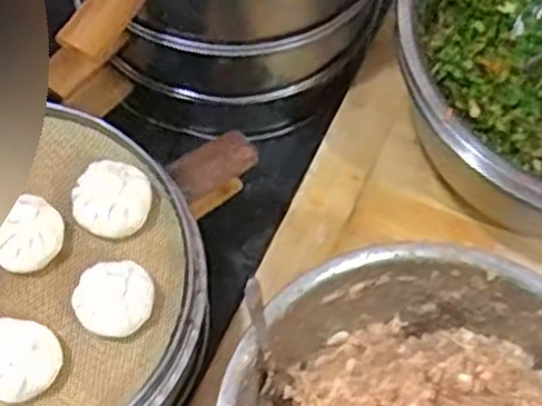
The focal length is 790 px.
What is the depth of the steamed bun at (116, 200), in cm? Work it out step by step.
Edge pixels: (71, 200), (153, 200)
Actual size ≈ 5.2 cm
Apparent size = 153 - 71 = 82 px
Distance = focal length × actual size / apparent size = 790 × 5.2 / 82 = 50.1 cm
